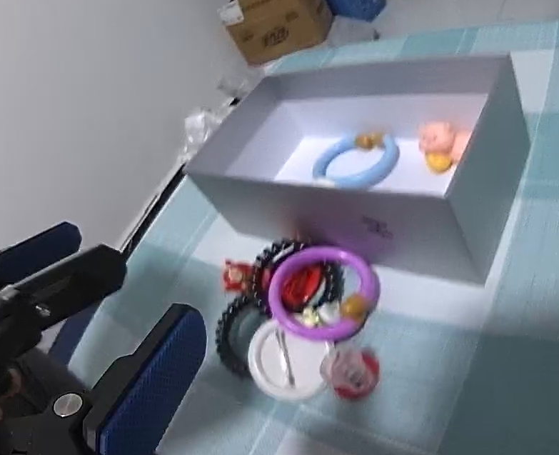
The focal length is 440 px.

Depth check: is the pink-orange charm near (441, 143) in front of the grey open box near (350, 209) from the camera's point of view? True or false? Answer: False.
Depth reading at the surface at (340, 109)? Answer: Approx. 29.1 cm.
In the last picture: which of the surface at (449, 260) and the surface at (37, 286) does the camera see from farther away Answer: The surface at (449, 260).
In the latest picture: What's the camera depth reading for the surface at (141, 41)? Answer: Approx. 110.4 cm.
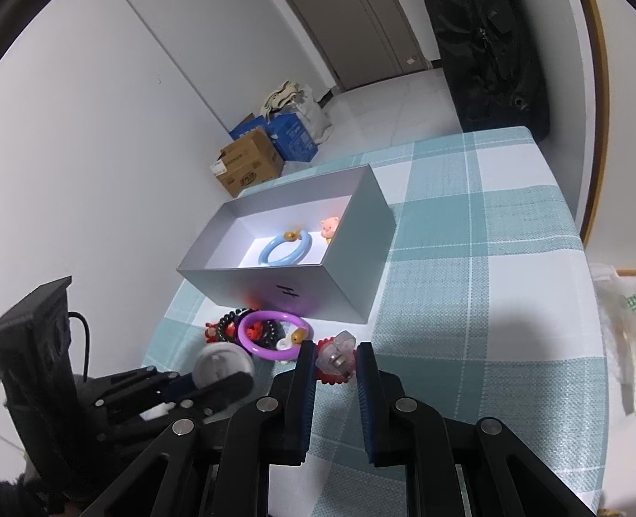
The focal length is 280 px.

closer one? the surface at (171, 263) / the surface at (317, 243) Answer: The surface at (317, 243).
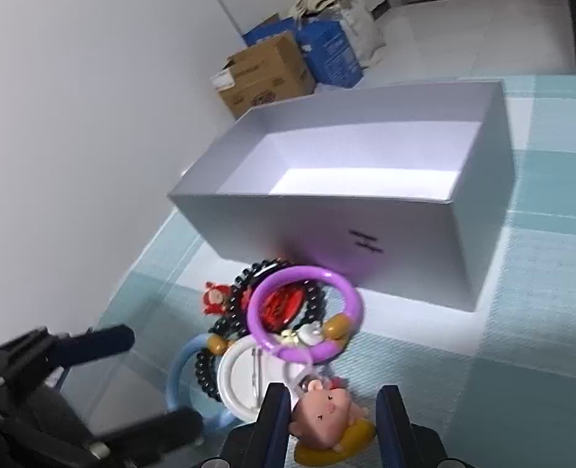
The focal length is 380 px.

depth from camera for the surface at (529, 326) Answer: Approx. 12.9 cm.
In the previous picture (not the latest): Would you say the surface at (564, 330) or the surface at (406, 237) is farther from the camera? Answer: The surface at (406, 237).
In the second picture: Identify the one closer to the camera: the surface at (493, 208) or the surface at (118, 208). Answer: The surface at (493, 208).
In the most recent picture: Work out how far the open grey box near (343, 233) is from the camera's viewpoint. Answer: Approx. 15.9 cm.
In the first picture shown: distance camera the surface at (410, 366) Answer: Approx. 18.3 cm.
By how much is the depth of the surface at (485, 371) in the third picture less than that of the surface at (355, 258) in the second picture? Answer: 4.6 cm.
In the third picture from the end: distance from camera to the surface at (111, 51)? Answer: Approx. 104.7 cm.
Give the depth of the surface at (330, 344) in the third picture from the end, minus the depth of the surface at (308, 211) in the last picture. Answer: 4.2 cm.
